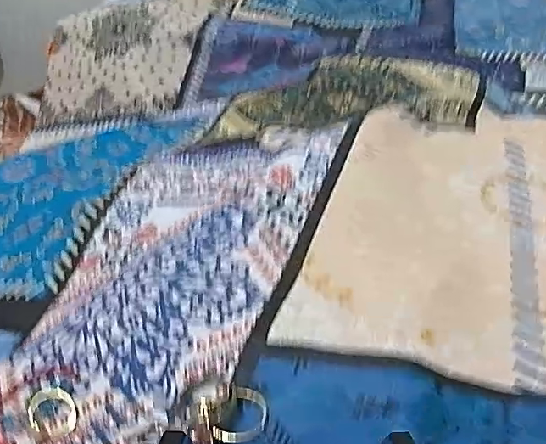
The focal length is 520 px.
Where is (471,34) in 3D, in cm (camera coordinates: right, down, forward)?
(25.0, -25.1, 61.4)

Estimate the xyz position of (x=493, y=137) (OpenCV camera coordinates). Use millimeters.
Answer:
(148, -62, 331)

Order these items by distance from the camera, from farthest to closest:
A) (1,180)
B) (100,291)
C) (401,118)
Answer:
1. (1,180)
2. (401,118)
3. (100,291)

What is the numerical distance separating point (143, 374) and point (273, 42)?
56.3cm

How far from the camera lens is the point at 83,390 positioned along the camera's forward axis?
187 mm

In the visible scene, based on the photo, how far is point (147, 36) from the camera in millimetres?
647

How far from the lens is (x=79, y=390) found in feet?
0.614

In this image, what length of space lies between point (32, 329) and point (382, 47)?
531 mm

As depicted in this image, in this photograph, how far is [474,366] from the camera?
0.171m

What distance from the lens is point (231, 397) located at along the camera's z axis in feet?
0.559

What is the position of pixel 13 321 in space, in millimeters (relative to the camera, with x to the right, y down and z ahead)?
(-158, 55, 287)

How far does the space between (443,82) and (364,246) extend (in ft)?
0.968

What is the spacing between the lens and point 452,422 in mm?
148

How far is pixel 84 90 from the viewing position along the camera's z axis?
64.0 centimetres

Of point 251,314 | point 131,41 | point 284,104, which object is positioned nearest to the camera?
point 251,314

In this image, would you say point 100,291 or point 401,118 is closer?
point 100,291

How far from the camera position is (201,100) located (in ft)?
2.033

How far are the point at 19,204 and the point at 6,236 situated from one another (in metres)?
0.036

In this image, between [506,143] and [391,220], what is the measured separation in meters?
0.136

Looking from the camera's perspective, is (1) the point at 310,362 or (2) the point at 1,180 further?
(2) the point at 1,180

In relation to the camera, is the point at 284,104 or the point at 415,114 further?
the point at 284,104

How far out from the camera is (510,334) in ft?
0.614

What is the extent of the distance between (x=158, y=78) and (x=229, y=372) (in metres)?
0.517
